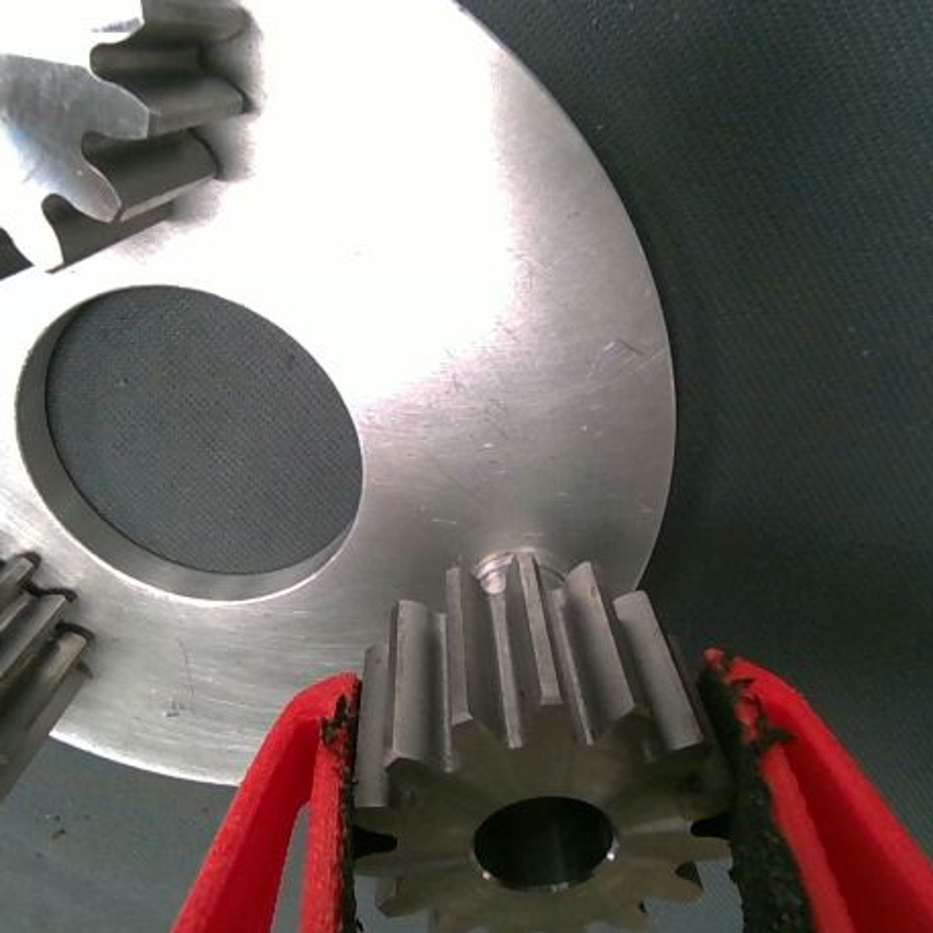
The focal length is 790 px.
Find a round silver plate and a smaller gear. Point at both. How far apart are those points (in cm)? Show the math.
Round silver plate: at (477, 306), depth ≈ 10.1 cm
Smaller gear: at (532, 785), depth ≈ 8.0 cm
Offset in the image plane ≈ 5.4 cm
Depth offset = 10.1 − 8.0 = 2.1 cm
Distance = √(offset in the image plane² + depth offset²) = √(5.4² + 2.1²) = 5.8 cm
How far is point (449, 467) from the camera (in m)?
0.112
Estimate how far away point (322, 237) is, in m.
0.097
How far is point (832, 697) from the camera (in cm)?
13.7
